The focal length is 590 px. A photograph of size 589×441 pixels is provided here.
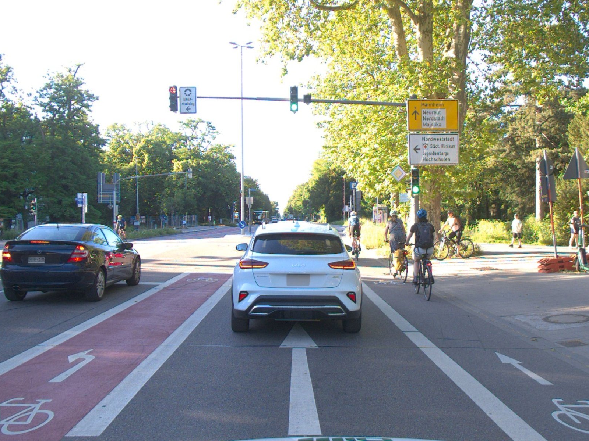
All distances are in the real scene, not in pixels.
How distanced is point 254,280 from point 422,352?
7.35 feet

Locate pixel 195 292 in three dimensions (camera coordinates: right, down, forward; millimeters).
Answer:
(-2083, 1456, 12607)

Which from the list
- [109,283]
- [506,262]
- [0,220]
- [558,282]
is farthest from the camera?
[0,220]

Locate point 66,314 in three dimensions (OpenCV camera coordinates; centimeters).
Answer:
(-375, 147, 991)

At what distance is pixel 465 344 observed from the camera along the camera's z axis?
7644mm

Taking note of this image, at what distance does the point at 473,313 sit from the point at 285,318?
3987mm

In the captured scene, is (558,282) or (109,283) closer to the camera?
(109,283)

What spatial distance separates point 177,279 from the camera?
15.5 metres

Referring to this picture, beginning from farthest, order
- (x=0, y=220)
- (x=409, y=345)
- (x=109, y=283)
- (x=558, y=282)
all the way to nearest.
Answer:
(x=0, y=220)
(x=558, y=282)
(x=109, y=283)
(x=409, y=345)

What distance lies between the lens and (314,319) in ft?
24.8

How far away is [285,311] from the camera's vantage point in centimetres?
738

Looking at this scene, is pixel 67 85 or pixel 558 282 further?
pixel 67 85

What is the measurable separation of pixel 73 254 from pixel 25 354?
12.0 ft

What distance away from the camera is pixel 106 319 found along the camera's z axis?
9.36 metres

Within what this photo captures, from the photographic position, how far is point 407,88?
68.0ft

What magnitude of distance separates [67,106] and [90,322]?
60463 mm

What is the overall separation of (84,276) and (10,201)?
55.3 m

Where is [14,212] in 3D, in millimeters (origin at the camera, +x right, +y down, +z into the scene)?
(-26674, -730, 57587)

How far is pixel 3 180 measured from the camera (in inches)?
2309

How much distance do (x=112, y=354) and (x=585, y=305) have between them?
7.65 meters

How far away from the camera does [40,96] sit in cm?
5999

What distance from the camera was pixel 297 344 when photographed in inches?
297

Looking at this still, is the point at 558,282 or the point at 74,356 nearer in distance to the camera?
the point at 74,356
